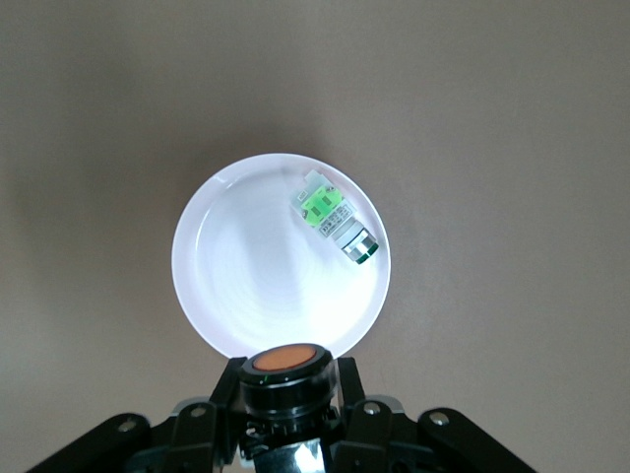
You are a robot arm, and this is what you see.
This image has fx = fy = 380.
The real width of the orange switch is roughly 33 millimetres.
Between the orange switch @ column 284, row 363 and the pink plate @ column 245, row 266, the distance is 210 millimetres.
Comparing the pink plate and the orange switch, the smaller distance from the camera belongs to the orange switch.
